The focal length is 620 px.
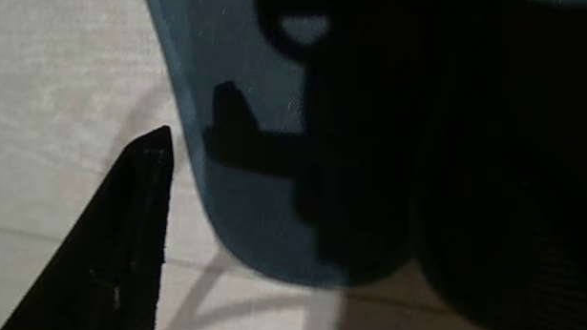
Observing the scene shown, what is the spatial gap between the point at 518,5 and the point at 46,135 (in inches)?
6.19

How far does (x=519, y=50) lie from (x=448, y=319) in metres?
0.10

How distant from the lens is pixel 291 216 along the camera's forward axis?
0.20 meters

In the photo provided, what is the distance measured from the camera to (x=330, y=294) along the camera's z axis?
8.58 inches

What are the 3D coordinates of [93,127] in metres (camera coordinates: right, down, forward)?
(-0.068, -0.013, 0.208)

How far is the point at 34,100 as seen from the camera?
0.683ft

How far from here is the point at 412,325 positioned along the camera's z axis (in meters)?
0.22

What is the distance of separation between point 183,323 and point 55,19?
12.3 cm

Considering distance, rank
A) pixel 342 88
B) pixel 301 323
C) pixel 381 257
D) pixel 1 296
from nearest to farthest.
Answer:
pixel 342 88 → pixel 381 257 → pixel 301 323 → pixel 1 296

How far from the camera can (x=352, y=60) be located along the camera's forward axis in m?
0.17

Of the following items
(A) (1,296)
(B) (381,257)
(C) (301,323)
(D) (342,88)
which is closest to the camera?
(D) (342,88)

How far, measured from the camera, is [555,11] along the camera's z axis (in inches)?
5.92

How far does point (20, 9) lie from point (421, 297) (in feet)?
0.53

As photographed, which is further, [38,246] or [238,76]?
[38,246]

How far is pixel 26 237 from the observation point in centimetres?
23.9

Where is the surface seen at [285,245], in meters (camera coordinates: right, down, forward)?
(-0.002, 0.026, 0.202)

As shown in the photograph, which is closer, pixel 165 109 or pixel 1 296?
pixel 165 109

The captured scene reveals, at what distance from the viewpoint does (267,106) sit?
0.18 meters

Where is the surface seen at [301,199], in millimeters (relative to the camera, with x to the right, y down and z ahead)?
(2, 11, 192)

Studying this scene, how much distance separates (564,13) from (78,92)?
5.78 inches

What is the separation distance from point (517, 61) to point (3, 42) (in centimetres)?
15.8

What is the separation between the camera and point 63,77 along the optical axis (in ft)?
0.66

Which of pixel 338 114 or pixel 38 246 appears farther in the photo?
pixel 38 246
